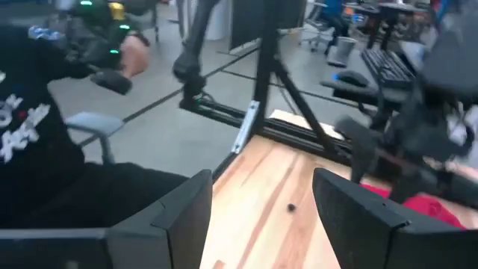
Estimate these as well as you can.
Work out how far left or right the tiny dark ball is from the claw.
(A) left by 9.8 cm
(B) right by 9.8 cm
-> B
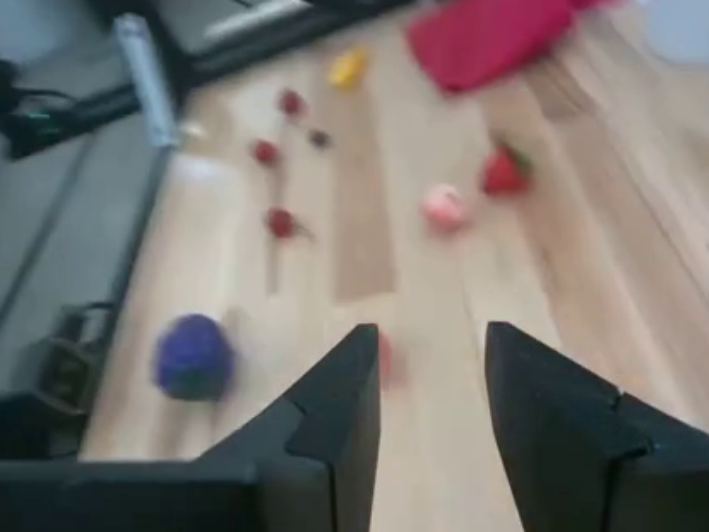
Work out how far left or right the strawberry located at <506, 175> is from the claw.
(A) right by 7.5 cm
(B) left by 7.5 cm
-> A
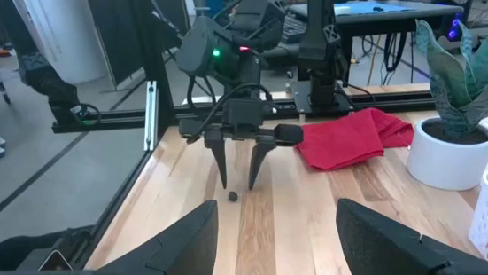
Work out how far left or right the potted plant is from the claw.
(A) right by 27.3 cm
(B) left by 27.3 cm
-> A
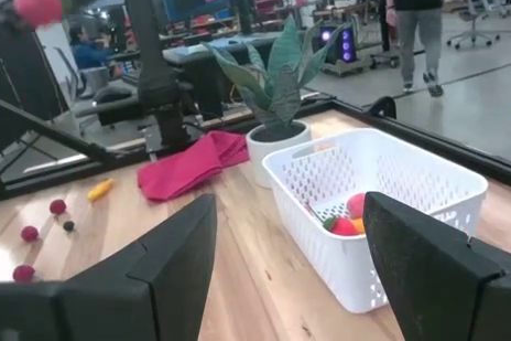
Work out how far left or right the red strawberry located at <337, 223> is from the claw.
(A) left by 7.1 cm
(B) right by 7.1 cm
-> B
